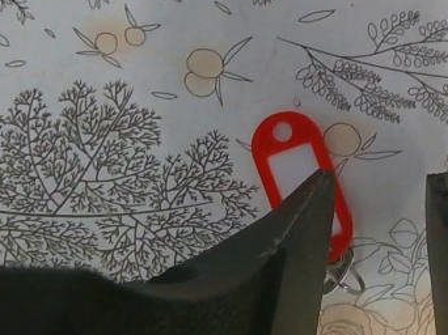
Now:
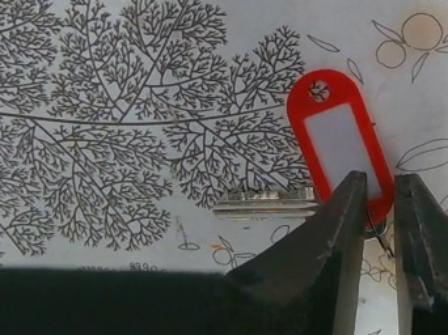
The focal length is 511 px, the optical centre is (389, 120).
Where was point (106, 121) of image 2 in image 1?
[41, 212]
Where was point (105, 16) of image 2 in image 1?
[46, 115]
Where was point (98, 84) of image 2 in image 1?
[36, 178]
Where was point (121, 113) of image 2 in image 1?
[56, 205]
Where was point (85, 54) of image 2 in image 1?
[25, 149]
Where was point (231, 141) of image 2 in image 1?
[161, 235]
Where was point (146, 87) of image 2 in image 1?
[81, 181]
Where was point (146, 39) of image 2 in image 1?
[84, 138]
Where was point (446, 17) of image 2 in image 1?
[364, 127]
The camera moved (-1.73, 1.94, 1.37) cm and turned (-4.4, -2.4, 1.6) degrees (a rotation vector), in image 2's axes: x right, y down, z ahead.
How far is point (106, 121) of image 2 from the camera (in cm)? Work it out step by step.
Same point in image 1: (41, 212)
Lens distortion: too large to triangulate
Estimated depth ≈ 15.1 cm
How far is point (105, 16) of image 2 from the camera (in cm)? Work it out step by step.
Same point in image 1: (46, 115)
Lens distortion: too large to triangulate
Estimated depth ≈ 14.5 cm
